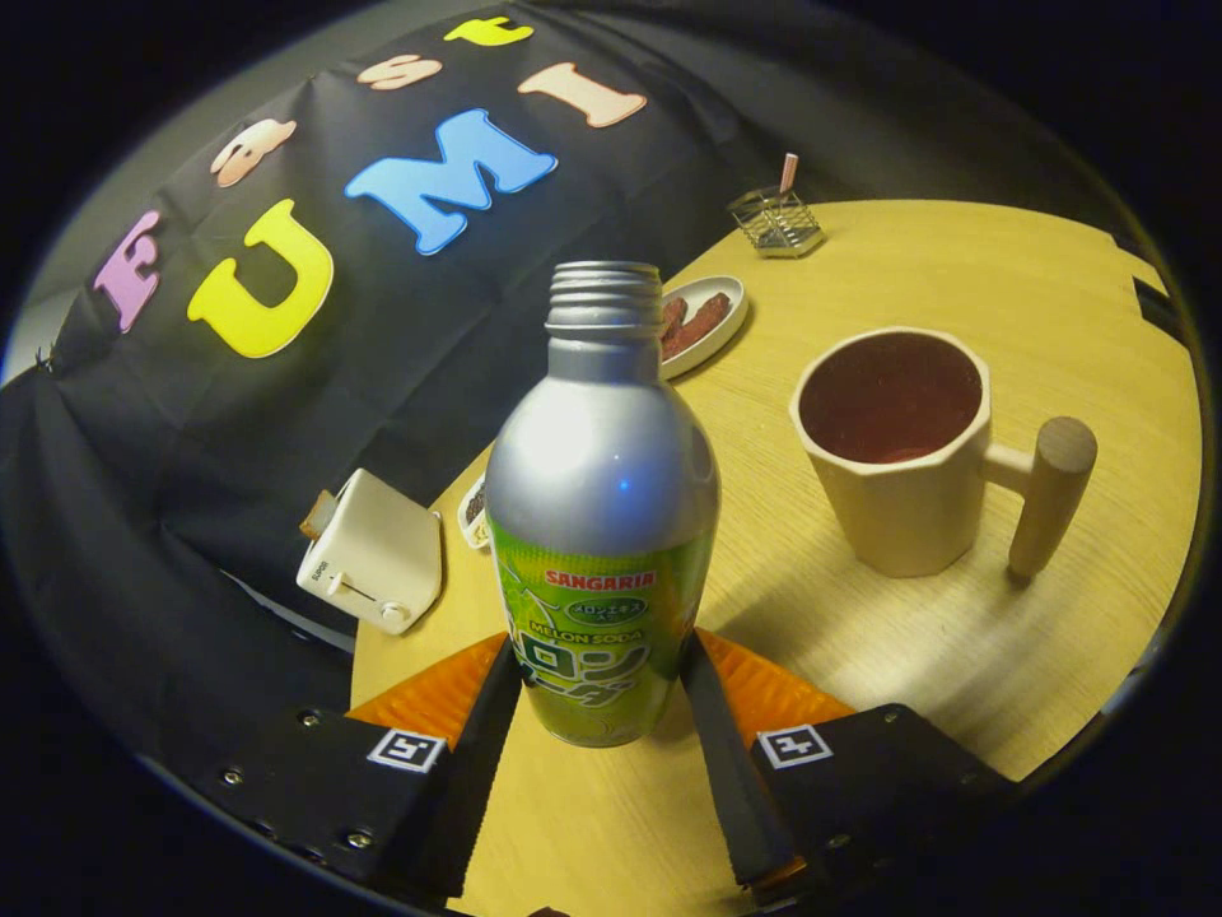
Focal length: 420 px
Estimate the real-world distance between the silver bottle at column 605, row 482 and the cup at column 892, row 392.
15.4 cm
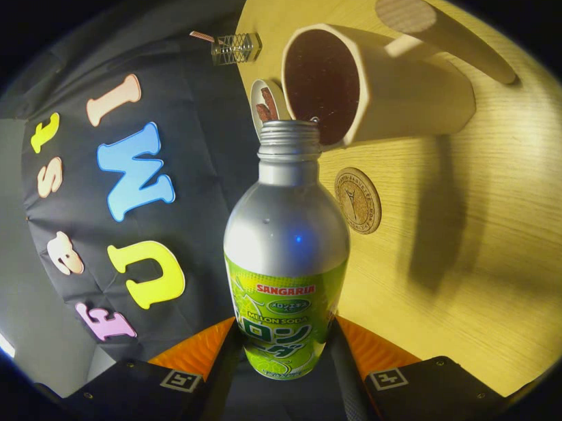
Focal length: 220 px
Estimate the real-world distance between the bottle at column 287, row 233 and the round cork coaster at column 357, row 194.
21.5 cm
